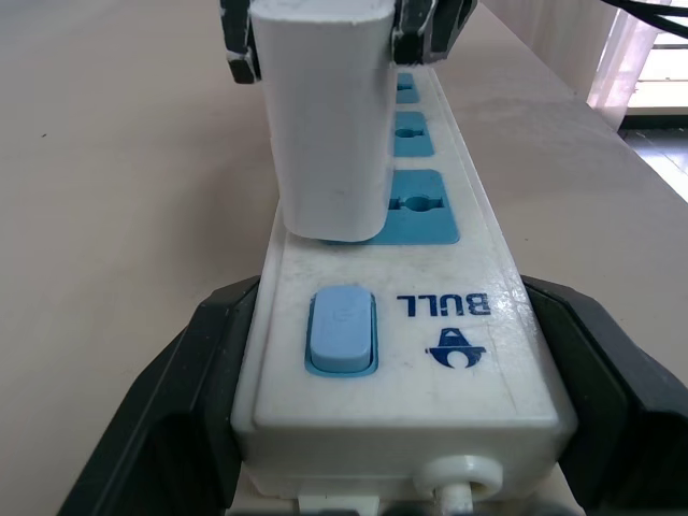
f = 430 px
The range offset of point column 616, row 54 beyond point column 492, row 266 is 38 inches.
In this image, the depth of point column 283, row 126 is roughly 3 inches.
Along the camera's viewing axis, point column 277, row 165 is 3 inches out.
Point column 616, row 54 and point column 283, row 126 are 51 inches apart.
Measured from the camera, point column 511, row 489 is 3 inches away.
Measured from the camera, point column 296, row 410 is 3 inches away.
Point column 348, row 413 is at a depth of 3 inches.
